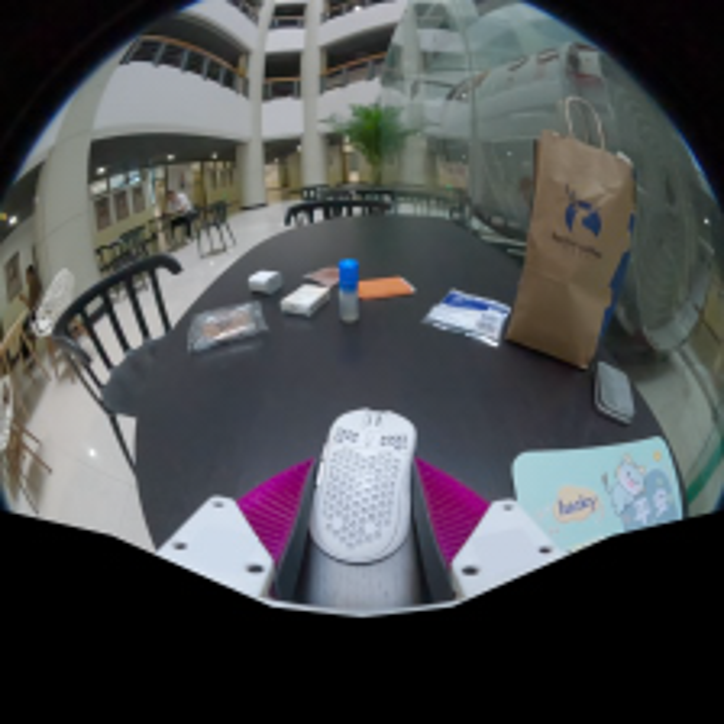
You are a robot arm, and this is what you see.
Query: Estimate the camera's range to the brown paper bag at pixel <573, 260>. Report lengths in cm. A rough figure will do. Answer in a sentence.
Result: Its depth is about 23 centimeters.
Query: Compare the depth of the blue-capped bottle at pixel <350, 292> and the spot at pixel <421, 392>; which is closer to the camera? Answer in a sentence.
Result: It's the spot at pixel <421, 392>.
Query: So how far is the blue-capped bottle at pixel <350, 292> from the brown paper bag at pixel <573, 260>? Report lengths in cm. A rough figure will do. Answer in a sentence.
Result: My estimate is 28 centimeters.
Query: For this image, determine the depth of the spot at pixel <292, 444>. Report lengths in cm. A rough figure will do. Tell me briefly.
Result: About 22 centimeters.
